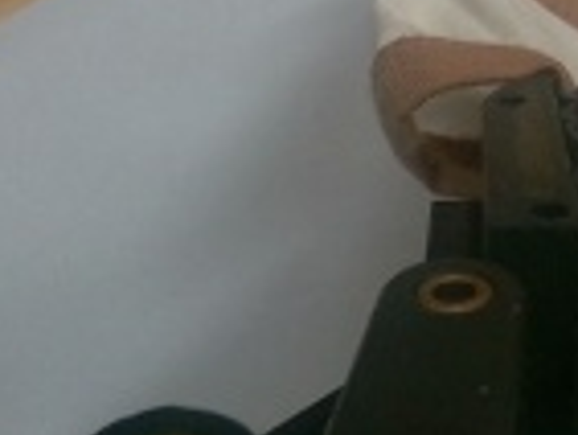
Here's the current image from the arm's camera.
### So how far away from us is the point at 293,391 in this picture?
5.6 inches

### delta depth the point at 334,203 vs the point at 395,371?
3.5 inches

### What's the as-the-crow-flies distance from the point at 334,203 to the point at 137,2?
2.4 inches

### Compute the depth of the point at 137,2 in camera coordinates.
7.1 inches

### How far does the point at 2,281 sit from the point at 51,157?
0.9 inches

### Find the distance between the point at 293,391 and the point at 317,51.
2.5 inches

